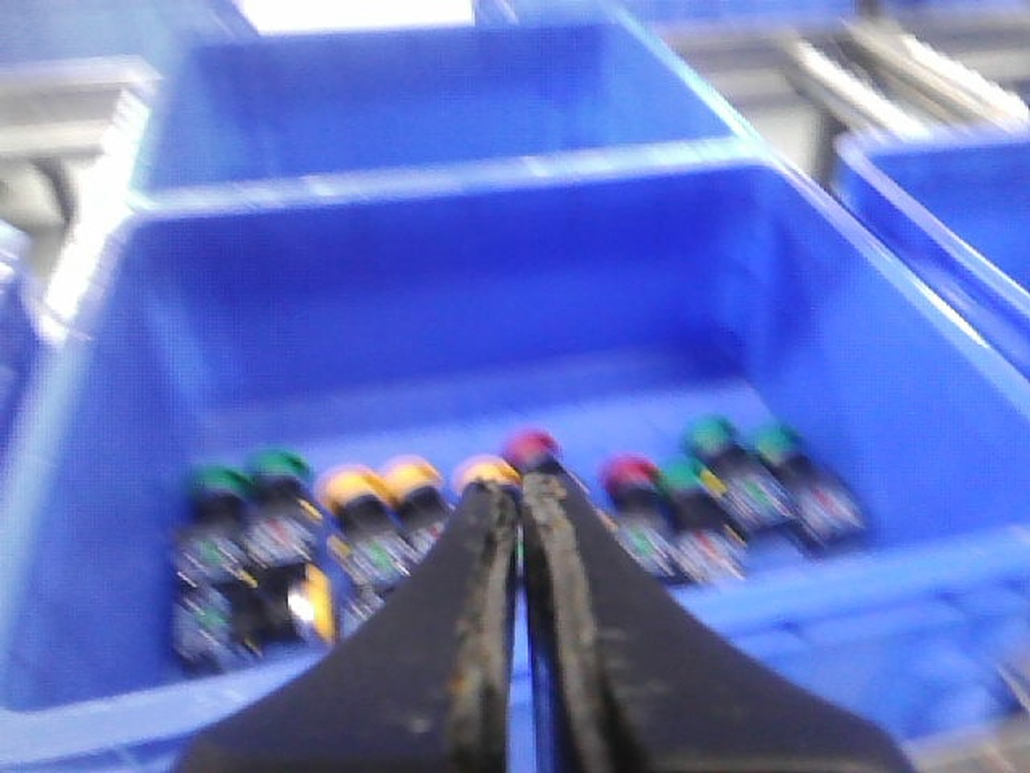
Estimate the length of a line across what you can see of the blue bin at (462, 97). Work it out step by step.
Actual size ≈ 41.8 cm
Edges: (153, 123), (714, 90)
Size in the image = sqrt((714 - 153)^2 + (123 - 90)^2) = 562 px
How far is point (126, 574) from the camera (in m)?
0.375
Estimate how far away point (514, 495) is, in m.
0.498
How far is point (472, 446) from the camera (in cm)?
54.2
